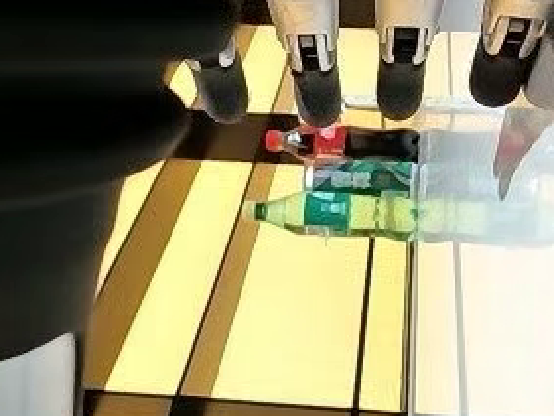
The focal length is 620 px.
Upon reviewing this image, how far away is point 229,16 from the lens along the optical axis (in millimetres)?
69

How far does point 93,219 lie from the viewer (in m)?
0.07

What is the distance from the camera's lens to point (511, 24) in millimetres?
119

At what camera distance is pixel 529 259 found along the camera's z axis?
0.13 metres

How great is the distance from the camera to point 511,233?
0.16 metres

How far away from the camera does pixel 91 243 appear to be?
70mm

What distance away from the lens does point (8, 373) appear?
7.0cm

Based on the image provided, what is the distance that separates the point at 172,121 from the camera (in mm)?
67
